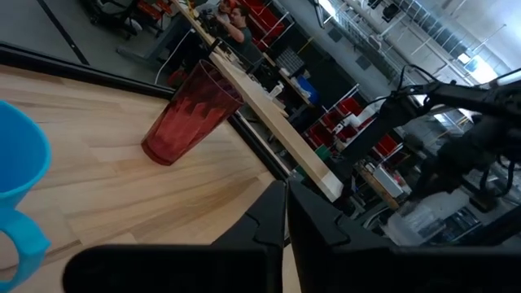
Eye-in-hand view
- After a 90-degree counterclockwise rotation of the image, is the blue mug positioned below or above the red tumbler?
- Below.
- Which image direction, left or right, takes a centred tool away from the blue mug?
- Right.
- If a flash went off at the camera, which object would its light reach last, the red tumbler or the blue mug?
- The red tumbler.
